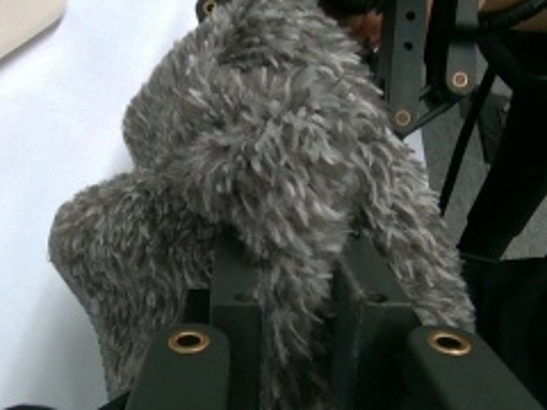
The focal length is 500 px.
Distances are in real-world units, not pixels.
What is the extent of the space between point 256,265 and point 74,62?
292mm

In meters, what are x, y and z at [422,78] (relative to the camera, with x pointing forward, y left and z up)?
(0.168, -0.049, 0.041)

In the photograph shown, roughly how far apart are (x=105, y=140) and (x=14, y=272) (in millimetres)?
98

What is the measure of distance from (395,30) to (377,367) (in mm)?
122

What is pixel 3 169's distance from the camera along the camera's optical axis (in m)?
0.27

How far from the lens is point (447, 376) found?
6.4cm

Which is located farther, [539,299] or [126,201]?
[539,299]

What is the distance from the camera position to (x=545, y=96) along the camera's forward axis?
381 mm

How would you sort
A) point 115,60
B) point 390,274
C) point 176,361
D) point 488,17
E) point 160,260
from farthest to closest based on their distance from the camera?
point 115,60 > point 488,17 > point 160,260 > point 390,274 > point 176,361

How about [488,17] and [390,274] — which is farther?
[488,17]

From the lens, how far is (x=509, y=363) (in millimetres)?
335

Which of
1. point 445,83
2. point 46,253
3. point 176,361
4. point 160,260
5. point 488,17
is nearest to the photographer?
point 176,361

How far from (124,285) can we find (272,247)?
4.5 cm

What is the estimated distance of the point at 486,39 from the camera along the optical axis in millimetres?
394

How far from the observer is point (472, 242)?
0.60 metres

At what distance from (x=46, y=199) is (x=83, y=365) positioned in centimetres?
9.7

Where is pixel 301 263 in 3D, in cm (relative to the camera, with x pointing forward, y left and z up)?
(8.8, -0.5, -1.0)

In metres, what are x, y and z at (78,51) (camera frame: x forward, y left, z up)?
(0.334, 0.134, 0.105)

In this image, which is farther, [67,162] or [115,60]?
[115,60]

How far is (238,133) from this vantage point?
96mm

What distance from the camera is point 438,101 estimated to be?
0.551 ft

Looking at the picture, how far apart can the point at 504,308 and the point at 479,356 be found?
1.098 feet

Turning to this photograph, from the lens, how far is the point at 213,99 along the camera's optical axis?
10.5cm
